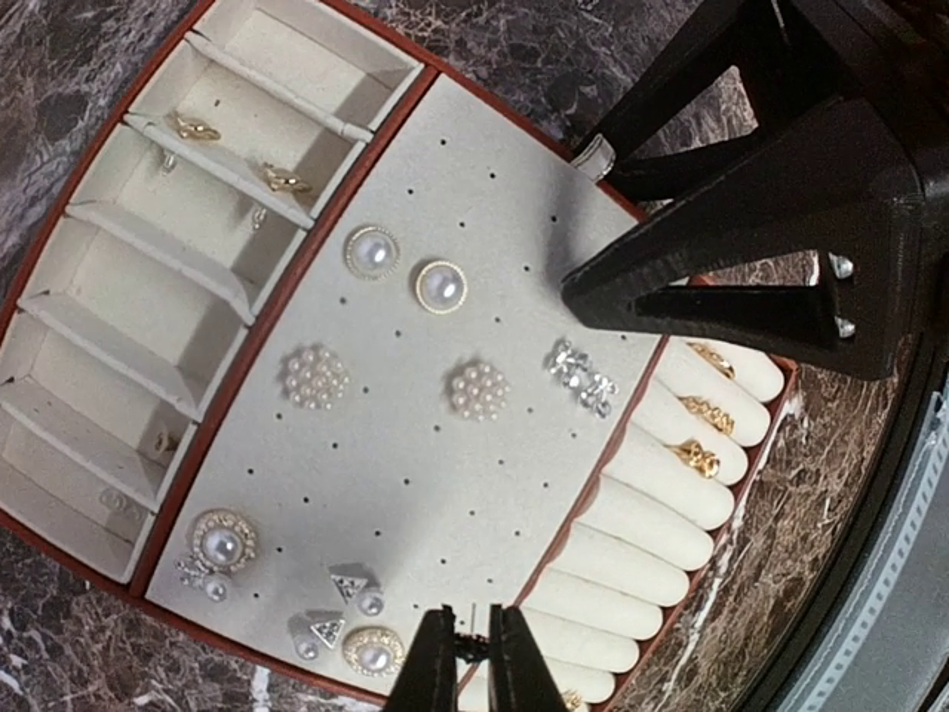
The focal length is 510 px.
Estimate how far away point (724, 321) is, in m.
0.102
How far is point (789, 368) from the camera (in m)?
0.152
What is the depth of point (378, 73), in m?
0.116
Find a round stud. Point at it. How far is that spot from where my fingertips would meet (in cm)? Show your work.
Where the fingertips would meet: pixel (474, 628), depth ~ 9.2 cm
Round stud: pixel (439, 282), depth ~ 11.2 cm
Ahead = object depth - fingertip depth = 11.2 - 9.2 = 2.0 cm
Right of the fingertips ~ -0.7 cm
Down from the fingertips ~ -7.1 cm
Straight-line distance = sqrt(ahead**2 + right**2 + down**2) = sqrt(2.0**2 + (-0.7)**2 + (-7.1)**2) = 7.4 cm
